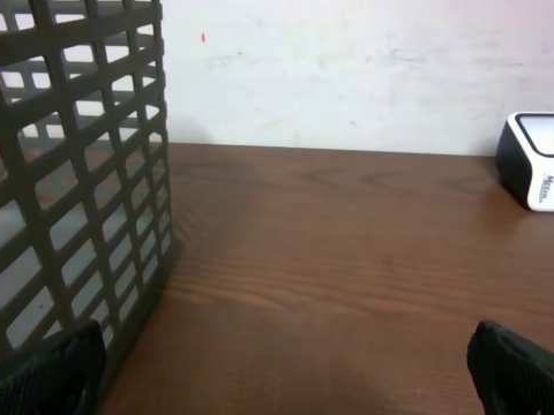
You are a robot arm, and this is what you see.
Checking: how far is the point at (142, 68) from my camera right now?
24.2cm.

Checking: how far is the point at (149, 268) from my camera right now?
29.1cm.

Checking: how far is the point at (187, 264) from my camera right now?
37.7cm.

